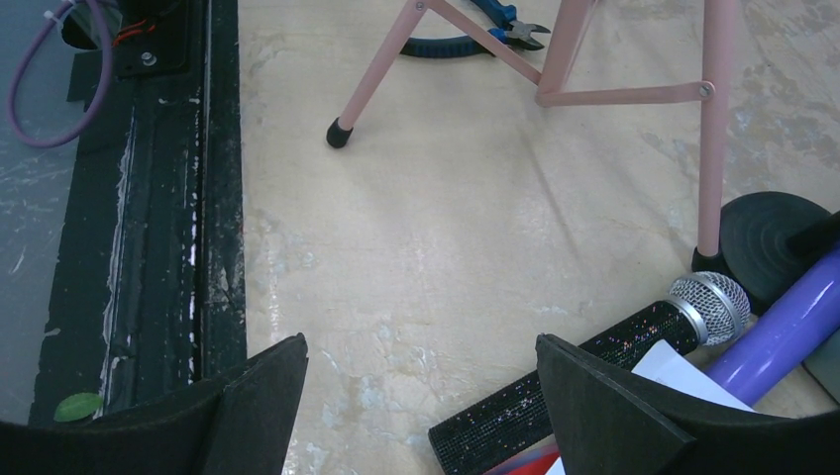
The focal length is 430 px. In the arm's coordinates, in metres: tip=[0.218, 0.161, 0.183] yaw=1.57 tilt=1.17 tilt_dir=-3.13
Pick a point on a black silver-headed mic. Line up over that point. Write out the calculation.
Black silver-headed mic: pixel (634, 336)
Going straight down, the gripper lands at: (429, 398)
Error right in the picture ≈ 0.136 m
Error up in the picture ≈ 0.032 m
Picture right, in the arm's axes = (cos(yaw), sin(yaw)) = (cos(1.57), sin(1.57)) = (0.001, 1.000)
Picture up, in the arm's axes = (-sin(yaw), cos(yaw)) = (-1.000, 0.001)
Move = error right * picture right + error up * picture up = 0.136 * (0.001, 1.000) + 0.032 * (-1.000, 0.001) = (-0.032, 0.136) m
New position = tip + move = (0.218, 0.161) + (-0.032, 0.136) = (0.186, 0.297) m
Distance to move = sqrt((-0.032)^2 + 0.136^2) = 0.140 m
Already lined up (within 0.02 m)? 0.140 >= 0.02, so no
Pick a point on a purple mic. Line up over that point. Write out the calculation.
Purple mic: pixel (783, 336)
Going straight down, the gripper lands at: (429, 398)
Error right in the picture ≈ 0.228 m
Error up in the picture ≈ 0.028 m
Picture right, in the arm's axes = (cos(yaw), sin(yaw)) = (cos(1.57), sin(1.57)) = (0.001, 1.000)
Picture up, in the arm's axes = (-sin(yaw), cos(yaw)) = (-1.000, 0.001)
Move = error right * picture right + error up * picture up = 0.228 * (0.001, 1.000) + 0.028 * (-1.000, 0.001) = (-0.028, 0.228) m
New position = tip + move = (0.218, 0.161) + (-0.028, 0.228) = (0.190, 0.389) m
Distance to move = sqrt((-0.028)^2 + 0.228^2) = 0.230 m
Already lined up (within 0.02 m)? 0.230 >= 0.02, so no
